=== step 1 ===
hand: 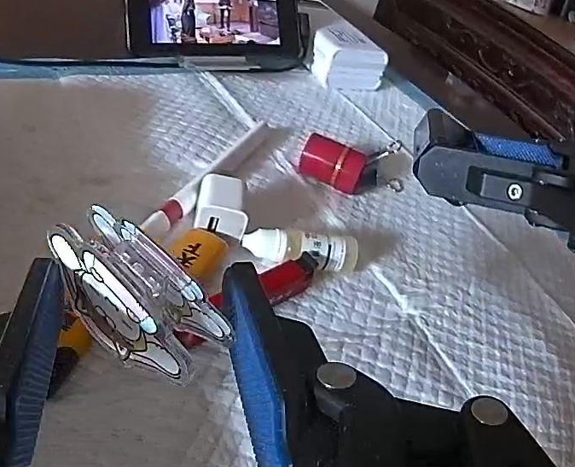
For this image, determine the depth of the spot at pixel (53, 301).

0.097m

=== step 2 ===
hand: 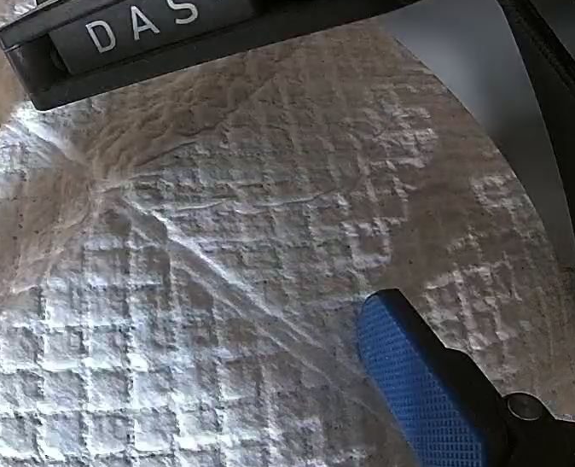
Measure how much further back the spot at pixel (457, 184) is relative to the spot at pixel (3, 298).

0.046m

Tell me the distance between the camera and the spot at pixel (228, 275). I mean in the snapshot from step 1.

0.117m

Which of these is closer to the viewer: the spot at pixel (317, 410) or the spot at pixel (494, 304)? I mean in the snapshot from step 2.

the spot at pixel (317, 410)

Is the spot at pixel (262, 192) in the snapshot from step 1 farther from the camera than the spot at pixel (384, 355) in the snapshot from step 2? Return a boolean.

true

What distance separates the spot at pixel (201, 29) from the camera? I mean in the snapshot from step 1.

0.405m

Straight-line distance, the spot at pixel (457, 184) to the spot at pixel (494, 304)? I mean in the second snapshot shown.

0.037m

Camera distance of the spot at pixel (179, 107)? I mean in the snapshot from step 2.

0.138m

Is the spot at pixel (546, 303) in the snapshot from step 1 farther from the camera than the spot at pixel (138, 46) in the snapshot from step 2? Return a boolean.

true

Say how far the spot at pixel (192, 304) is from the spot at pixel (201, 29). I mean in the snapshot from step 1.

0.349m

